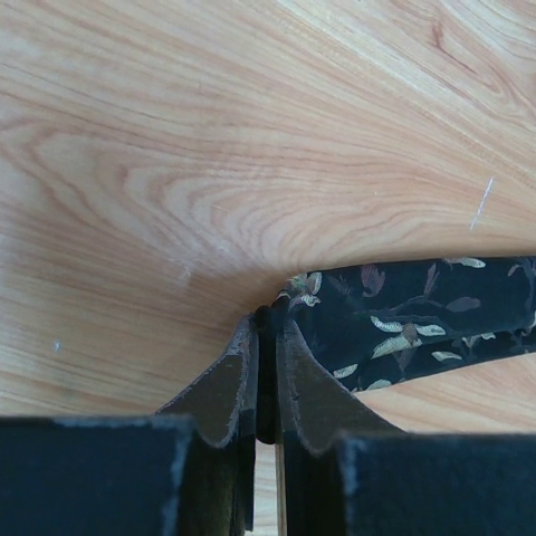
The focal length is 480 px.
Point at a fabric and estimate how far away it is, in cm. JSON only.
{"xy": [401, 321], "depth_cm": 17.7}
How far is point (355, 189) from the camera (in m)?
0.166
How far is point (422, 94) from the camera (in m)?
0.174
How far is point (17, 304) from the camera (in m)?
0.124
